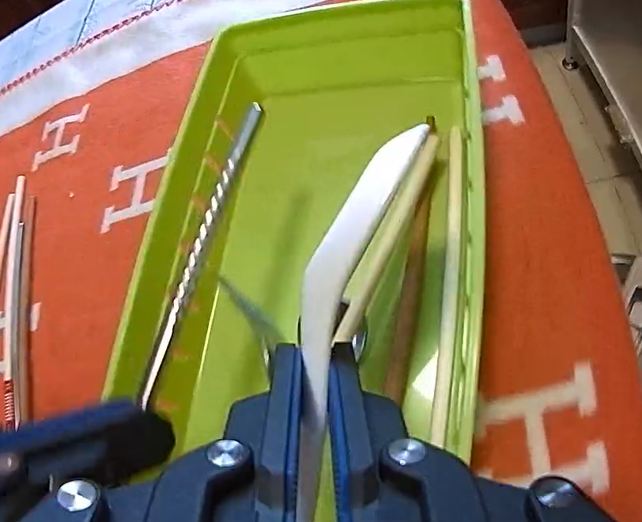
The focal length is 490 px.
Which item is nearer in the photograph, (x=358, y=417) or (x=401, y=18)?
(x=358, y=417)

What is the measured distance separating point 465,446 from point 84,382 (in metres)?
0.180

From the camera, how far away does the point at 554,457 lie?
0.448 ft

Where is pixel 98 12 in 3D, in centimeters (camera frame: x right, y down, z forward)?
(-20.8, -23.0, 37.4)

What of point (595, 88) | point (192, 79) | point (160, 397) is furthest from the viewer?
point (595, 88)

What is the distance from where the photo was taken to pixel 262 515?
0.072 m

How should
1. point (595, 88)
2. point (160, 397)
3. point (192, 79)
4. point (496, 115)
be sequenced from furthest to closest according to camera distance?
point (595, 88) > point (192, 79) > point (496, 115) > point (160, 397)

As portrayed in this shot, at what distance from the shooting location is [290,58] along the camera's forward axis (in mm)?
215

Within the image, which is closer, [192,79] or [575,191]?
[575,191]

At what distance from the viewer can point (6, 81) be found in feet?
1.275

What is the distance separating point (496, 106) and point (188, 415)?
18.5 cm

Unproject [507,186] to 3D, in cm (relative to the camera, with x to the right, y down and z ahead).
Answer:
(7.4, -2.9, 18.1)

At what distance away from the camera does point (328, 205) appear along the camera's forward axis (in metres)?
0.202

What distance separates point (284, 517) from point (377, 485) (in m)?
0.017

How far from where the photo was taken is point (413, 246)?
181 mm

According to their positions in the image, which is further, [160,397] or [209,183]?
[209,183]

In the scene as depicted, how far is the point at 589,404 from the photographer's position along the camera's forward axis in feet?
0.458

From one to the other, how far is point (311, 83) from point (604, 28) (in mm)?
770

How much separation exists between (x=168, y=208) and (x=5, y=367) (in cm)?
15.2

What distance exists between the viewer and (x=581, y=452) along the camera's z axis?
134 millimetres

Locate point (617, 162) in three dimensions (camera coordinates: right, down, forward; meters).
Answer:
(0.568, -0.179, 0.788)

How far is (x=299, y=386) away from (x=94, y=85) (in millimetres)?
303

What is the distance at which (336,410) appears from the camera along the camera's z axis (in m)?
0.096
